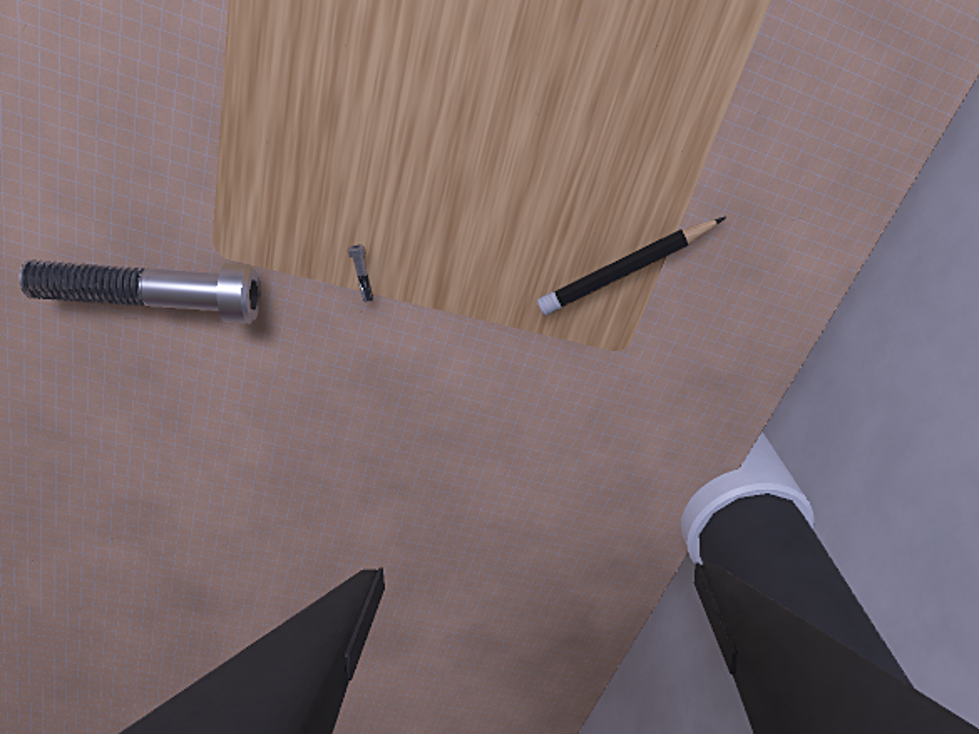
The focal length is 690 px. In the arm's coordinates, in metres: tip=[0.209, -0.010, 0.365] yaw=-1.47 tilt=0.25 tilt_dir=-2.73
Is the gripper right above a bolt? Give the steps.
Bolt: at (360, 271)
Going straight down, the gripper lands at: (493, 202)
Offset right in the picture ≈ -0.074 m
Offset up in the picture ≈ -0.033 m
Picture right, in the arm's axes = (cos(yaw), sin(yaw)) = (cos(-1.47), sin(-1.47)) = (0.101, -0.995)
Picture up, in the arm's axes = (-sin(yaw), cos(yaw)) = (0.995, 0.101)
Move = offset right × picture right + offset up × picture up = -0.074 × (0.101, -0.995) + (-0.033) × (0.995, 0.101) = (-0.040, 0.070) m
New position = tip + move = (0.209, -0.010) + (-0.040, 0.070) = (0.169, 0.060) m
Distance to move = √((-0.040)² + 0.070²) = 0.081 m
Lined up (within 0.02 m)? 0.081 ≥ 0.02, so no
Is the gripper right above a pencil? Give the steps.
Pencil: at (623, 266)
Going straight down, the gripper lands at: (493, 202)
Offset right in the picture ≈ 0.069 m
Offset up in the picture ≈ -0.035 m
Picture right, in the arm's axes = (cos(yaw), sin(yaw)) = (cos(-1.47), sin(-1.47)) = (0.101, -0.995)
Picture up, in the arm's axes = (-sin(yaw), cos(yaw)) = (0.995, 0.101)
Move = offset right × picture right + offset up × picture up = 0.069 × (0.101, -0.995) + (-0.035) × (0.995, 0.101) = (-0.028, -0.072) m
New position = tip + move = (0.209, -0.010) + (-0.028, -0.072) = (0.181, -0.082) m
Distance to move = √((-0.028)² + (-0.072)²) = 0.077 m
Lined up (within 0.02 m)? 0.077 ≥ 0.02, so no
